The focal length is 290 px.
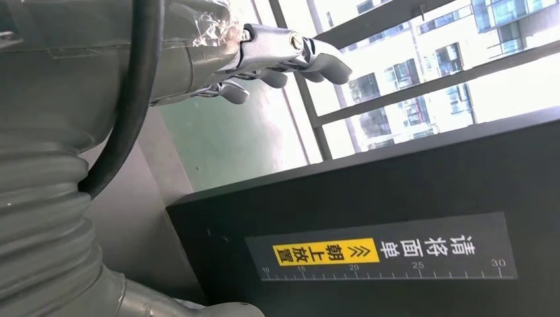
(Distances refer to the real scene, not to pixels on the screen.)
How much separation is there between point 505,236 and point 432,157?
6.6cm

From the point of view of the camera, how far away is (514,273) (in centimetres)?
18.0

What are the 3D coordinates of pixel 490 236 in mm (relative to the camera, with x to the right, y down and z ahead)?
(133, 48, 180)

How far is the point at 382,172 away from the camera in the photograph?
196mm

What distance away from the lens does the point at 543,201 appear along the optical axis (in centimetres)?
16.3

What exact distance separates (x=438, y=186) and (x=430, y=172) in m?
0.011

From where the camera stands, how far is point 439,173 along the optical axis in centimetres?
18.2

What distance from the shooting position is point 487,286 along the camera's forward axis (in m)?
0.189

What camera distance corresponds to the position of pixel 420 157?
0.602ft

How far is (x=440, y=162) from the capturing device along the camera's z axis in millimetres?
180

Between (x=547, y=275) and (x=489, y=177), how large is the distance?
7.1cm

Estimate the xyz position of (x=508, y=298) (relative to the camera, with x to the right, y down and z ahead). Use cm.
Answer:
(15.0, 9.1, 18.6)

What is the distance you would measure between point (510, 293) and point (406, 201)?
0.287 ft

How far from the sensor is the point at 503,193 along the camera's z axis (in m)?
0.170

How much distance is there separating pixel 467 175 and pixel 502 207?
0.093 feet

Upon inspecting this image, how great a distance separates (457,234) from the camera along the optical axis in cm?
18.8

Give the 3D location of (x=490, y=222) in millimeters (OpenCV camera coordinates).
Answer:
(132, 38, 177)
